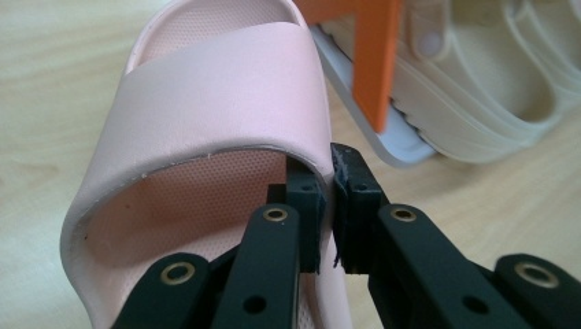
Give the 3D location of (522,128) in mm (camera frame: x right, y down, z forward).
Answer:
(150, -24, 190)

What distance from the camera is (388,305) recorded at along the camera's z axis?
0.224 feet

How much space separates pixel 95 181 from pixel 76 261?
2.9cm

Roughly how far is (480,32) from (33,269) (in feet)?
1.06

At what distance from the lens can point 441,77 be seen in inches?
7.79

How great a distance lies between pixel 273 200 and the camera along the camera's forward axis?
85 millimetres

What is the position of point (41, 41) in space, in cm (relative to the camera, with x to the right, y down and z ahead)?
(-16.4, -8.1, 19.5)

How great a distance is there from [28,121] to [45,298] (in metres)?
0.10

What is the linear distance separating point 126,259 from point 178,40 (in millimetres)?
100

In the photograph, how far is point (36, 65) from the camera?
18.8 centimetres

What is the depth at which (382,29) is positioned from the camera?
183 mm

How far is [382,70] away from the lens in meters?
0.20

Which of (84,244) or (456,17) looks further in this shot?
(456,17)

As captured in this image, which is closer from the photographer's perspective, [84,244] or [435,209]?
[84,244]

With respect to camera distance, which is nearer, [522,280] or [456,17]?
[522,280]

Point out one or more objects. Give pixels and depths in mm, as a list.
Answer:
- pink slipper (206,95): 86 mm

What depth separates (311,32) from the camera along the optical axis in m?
0.24

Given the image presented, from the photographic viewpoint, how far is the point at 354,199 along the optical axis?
0.252 feet
